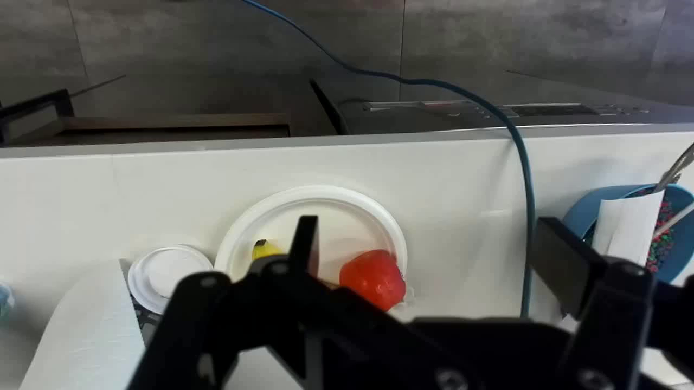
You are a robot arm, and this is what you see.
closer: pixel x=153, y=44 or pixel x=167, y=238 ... Pixel x=167, y=238
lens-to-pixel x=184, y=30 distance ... 116.6 centimeters
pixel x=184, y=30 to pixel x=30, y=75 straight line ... 46.1 centimeters
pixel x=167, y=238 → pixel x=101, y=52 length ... 99.8 centimeters
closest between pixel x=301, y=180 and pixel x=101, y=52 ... Pixel x=301, y=180
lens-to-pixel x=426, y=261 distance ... 51.6 centimeters
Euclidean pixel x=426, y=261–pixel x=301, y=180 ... 19.9 centimeters
